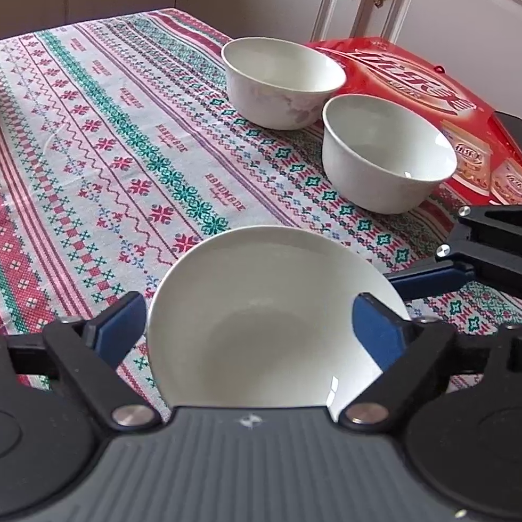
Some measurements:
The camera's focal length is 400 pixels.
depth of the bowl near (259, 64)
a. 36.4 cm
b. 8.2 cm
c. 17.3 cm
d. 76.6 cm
a. 36.4 cm

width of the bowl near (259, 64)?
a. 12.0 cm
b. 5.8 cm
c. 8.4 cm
c. 8.4 cm

